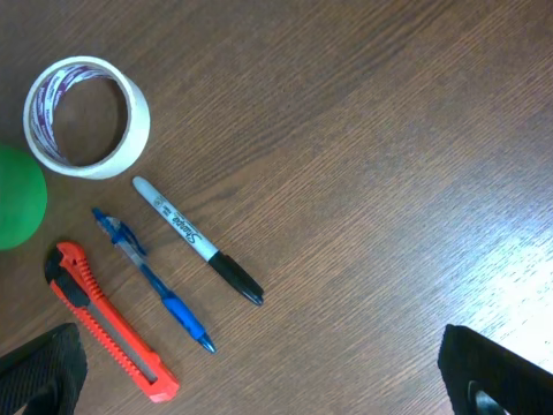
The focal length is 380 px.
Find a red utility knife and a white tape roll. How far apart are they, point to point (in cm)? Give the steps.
Red utility knife: at (69, 278), depth ~ 28.9 cm
White tape roll: at (75, 69), depth ~ 28.8 cm
Gap across the image ~ 16.2 cm
Depth gap = 28.9 - 28.8 = 0.1 cm
Distance = sqrt(gap across the image**2 + depth gap**2) = sqrt(16.2**2 + 0.1**2) = 16.2 cm
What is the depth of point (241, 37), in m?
0.29
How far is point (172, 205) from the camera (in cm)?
28.8
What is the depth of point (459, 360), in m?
0.09
